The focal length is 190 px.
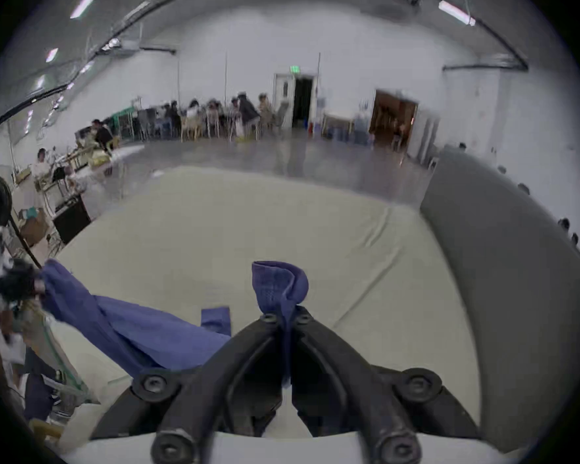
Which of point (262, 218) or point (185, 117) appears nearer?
point (262, 218)

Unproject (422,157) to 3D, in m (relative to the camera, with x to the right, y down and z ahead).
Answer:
(4.332, -2.389, 4.808)

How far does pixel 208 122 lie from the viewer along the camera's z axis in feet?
14.827

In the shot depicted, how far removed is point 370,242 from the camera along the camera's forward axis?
80.5cm

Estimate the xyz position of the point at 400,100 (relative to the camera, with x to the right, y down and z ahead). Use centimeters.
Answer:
(407.5, -472.3, 489.3)

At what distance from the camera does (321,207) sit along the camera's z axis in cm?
101.3

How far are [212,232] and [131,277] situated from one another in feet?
1.299

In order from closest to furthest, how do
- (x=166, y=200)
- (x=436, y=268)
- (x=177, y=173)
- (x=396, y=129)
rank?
1. (x=436, y=268)
2. (x=166, y=200)
3. (x=177, y=173)
4. (x=396, y=129)

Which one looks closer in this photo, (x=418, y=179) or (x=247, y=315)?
(x=247, y=315)

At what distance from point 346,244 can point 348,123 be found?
5.993m

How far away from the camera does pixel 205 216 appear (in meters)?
0.857

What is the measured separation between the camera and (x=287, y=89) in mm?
5341

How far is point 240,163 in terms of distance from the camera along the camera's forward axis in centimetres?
302.6

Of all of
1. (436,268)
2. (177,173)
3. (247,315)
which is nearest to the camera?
(247,315)

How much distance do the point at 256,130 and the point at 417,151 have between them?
5090mm

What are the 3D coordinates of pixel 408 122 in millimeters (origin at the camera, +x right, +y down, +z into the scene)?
(4497, -4100, 5335)

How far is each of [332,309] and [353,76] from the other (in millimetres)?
7067

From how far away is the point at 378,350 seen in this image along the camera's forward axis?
16.91 inches

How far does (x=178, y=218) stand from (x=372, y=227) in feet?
3.228

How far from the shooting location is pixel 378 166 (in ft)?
12.759

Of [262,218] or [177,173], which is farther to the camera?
[177,173]

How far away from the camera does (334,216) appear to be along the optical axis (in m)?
0.944

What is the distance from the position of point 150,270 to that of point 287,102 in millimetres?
5452
